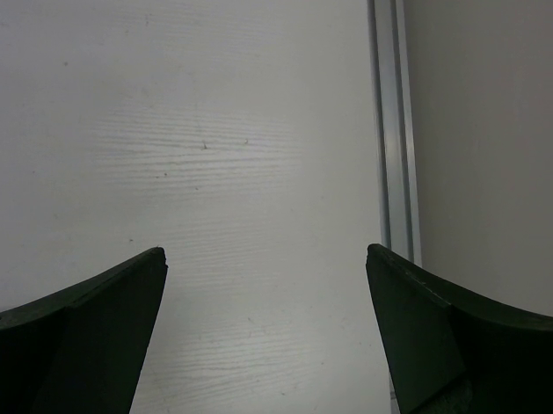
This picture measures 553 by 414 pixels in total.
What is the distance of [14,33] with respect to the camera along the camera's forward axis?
0.849ft

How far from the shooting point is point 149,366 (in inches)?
10.93

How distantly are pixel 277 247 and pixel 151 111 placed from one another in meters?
0.160

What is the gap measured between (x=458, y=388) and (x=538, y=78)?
31.5 cm

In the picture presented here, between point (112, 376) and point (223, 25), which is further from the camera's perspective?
point (223, 25)

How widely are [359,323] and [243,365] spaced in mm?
121

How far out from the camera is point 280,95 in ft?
1.079

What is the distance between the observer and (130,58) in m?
0.285

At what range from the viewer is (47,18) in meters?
0.266

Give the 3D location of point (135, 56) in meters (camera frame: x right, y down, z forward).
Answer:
(-0.117, -0.125, 0.287)

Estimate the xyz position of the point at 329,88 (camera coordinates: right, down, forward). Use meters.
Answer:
(0.053, -0.119, 0.347)

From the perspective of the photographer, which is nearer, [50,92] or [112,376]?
[112,376]

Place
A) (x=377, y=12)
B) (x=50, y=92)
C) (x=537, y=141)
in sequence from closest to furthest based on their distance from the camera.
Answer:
(x=50, y=92) < (x=537, y=141) < (x=377, y=12)

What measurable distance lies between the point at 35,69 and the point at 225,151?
15.6cm

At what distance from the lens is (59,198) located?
0.263 m

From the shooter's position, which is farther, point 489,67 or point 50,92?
point 489,67

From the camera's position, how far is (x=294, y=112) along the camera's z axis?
33.3cm

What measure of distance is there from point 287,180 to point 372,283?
197 mm

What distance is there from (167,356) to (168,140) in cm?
17.9

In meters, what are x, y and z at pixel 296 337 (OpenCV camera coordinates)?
(0.019, 0.120, 0.321)

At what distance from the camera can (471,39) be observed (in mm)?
344

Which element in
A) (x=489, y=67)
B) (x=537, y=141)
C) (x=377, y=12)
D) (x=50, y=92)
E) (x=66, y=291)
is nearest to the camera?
(x=66, y=291)

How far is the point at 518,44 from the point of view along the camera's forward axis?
0.988 feet
